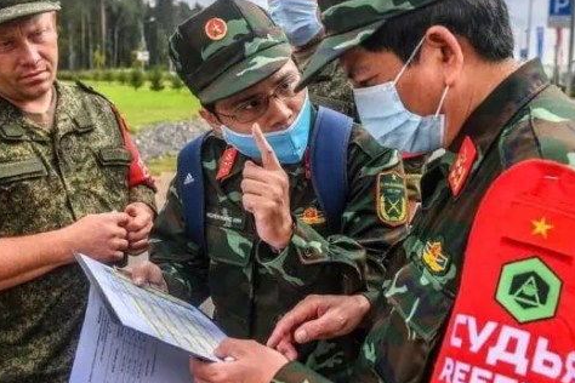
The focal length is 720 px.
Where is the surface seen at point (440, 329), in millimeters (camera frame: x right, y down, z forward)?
(237, 212, 1130)

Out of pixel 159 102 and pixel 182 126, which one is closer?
pixel 182 126

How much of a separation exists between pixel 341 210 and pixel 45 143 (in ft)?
3.11

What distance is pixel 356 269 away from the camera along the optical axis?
5.56ft

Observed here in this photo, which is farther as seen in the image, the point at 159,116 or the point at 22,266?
the point at 159,116

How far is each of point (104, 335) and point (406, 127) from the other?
74 cm

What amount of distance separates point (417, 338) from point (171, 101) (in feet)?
95.7

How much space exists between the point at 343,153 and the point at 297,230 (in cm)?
28

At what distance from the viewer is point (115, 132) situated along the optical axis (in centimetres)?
240

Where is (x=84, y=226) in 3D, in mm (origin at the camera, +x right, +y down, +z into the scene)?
(-571, 97, 2024)

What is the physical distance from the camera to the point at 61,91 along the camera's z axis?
2.33 metres

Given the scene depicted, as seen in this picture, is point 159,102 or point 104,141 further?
point 159,102

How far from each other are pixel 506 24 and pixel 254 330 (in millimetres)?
1009

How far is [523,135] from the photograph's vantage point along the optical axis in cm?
108

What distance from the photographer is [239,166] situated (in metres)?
1.93

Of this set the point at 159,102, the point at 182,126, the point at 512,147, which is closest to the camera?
the point at 512,147

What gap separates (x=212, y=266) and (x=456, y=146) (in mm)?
870

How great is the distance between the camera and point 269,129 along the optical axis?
1.84m

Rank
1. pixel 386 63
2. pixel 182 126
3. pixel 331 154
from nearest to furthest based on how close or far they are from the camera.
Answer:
pixel 386 63 < pixel 331 154 < pixel 182 126

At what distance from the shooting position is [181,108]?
25006 millimetres

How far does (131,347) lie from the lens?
4.97 feet

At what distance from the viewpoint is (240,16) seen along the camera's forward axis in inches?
73.7

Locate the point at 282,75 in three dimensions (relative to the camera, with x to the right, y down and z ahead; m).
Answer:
(-0.01, -0.30, 1.84)
